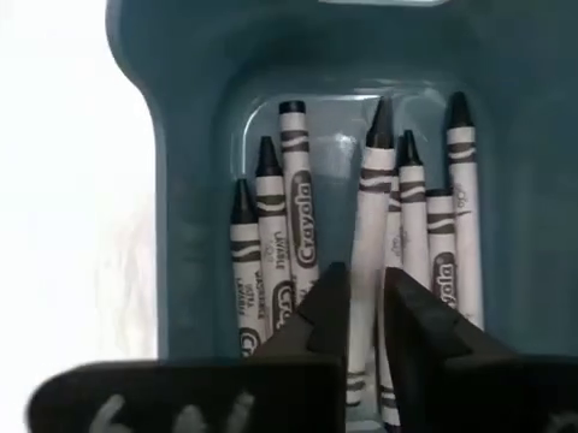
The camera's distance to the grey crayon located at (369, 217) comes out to 11.4 centimeters.
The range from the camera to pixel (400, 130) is 12.2 centimeters.
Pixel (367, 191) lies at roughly 11.4 centimeters from the camera.
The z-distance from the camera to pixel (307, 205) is 12.0 centimeters.
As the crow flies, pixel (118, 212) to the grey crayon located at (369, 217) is 7.6 centimeters.
